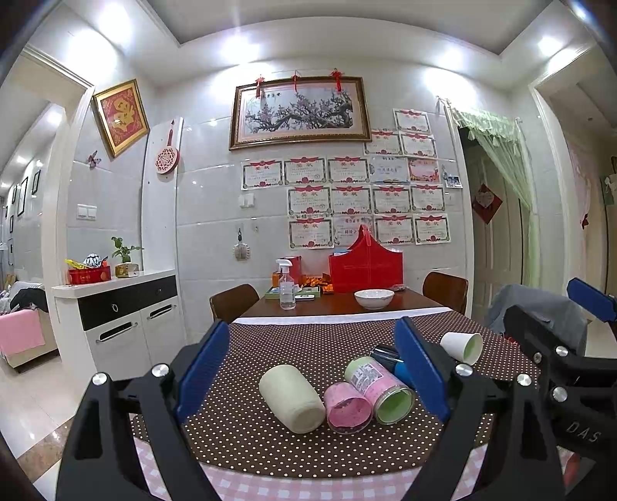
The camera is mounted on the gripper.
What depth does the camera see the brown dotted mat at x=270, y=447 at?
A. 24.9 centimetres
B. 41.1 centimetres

A

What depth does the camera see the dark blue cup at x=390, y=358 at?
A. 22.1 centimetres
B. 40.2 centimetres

B

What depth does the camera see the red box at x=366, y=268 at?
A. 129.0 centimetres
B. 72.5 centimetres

A

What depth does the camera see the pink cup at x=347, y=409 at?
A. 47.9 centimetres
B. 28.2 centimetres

B

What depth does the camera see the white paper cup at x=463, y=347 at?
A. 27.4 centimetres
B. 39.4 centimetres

B

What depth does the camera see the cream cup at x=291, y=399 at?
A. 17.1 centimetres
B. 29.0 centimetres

B

